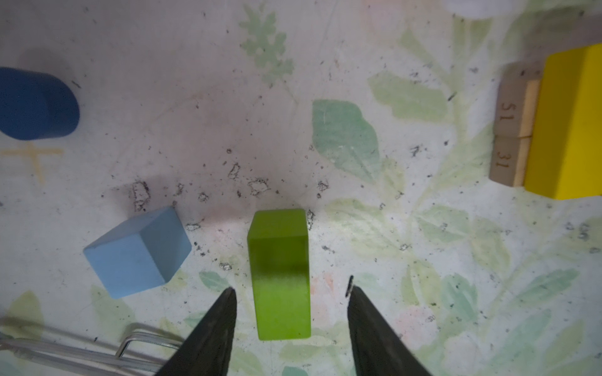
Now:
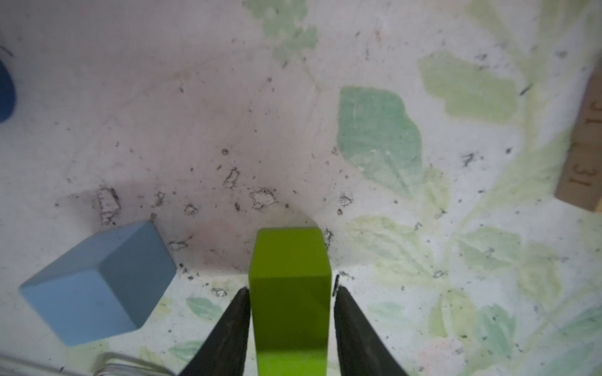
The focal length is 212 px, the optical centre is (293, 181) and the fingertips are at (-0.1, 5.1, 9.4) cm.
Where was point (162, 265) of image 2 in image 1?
[181, 241]
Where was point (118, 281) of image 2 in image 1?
[152, 246]
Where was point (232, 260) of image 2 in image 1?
[235, 238]
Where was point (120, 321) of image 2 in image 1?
[152, 275]
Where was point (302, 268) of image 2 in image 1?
[287, 232]
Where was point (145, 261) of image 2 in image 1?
[169, 236]
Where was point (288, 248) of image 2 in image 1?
[278, 222]
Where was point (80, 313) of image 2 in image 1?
[125, 270]
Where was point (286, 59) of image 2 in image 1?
[272, 82]
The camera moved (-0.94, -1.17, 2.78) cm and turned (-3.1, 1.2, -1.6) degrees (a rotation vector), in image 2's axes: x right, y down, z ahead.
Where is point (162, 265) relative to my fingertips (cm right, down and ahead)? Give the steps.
Match in image 1: (181, 241)
Lens distortion: small
With the camera's turn undone = (181, 241) rotated by (3.1, -1.2, 1.6) degrees = (175, 226)
Shift in y = 226 - 265 = -39 px
Pixels from centre = 226 - 181 = 45 px
Depth = (focal length × move down - pixels from centre × move ahead) / shift = (212 × (-1.17) - 45 × 2.78) / (-39) = (-248.04 - 125.1) / (-39) = -373.14 / (-39) = 9.6 cm
Right of the camera ≈ -5.9 cm
Down from the camera ≈ 3.6 cm
From the fingertips = (right, down, depth) - fingertips = (-5.9, 3.6, 9.6) - (-0.1, 5.1, 9.4) = (-5.8, -1.5, 0.2) cm
Between the fingers? no
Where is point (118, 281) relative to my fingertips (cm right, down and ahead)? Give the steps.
Match in image 1: (152, 246)
Lens distortion: small
With the camera's turn undone = (152, 246) rotated by (3.1, -1.2, 1.6) degrees = (146, 230)
Shift in y = 230 - 281 = -51 px
Pixels from centre = 230 - 181 = 49 px
Depth = (focal length × move down - pixels from centre × move ahead) / shift = (212 × (-1.17) - 49 × 2.78) / (-51) = (-248.04 - 136.22) / (-51) = -384.26 / (-51) = 7.5 cm
Right of the camera ≈ -6.2 cm
Down from the camera ≈ 3.4 cm
From the fingertips = (right, down, depth) - fingertips = (-6.2, 3.4, 7.5) - (-0.1, 5.1, 9.4) = (-6.1, -1.7, -1.9) cm
Between the fingers? no
